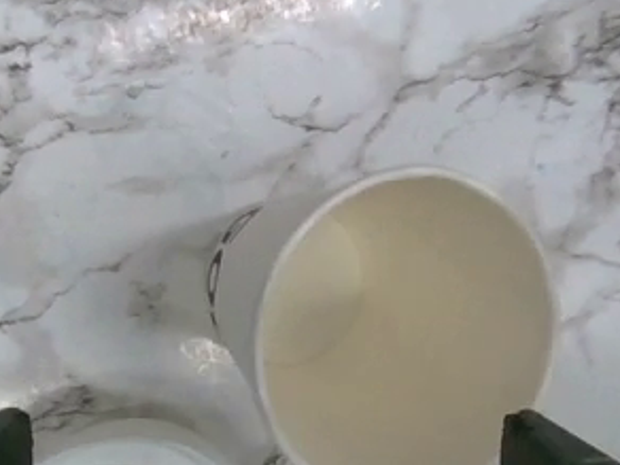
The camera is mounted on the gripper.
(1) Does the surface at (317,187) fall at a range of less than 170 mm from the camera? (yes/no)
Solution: no
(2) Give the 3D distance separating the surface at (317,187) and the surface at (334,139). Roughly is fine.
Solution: 19 mm
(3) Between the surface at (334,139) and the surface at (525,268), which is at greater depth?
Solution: the surface at (334,139)
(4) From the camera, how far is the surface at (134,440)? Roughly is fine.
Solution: 277 mm
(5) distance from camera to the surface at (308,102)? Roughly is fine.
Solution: 313 mm
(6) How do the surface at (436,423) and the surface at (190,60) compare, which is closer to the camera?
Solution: the surface at (436,423)
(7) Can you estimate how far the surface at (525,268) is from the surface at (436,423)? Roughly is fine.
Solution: 55 mm
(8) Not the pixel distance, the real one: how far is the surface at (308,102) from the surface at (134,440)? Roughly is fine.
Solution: 136 mm
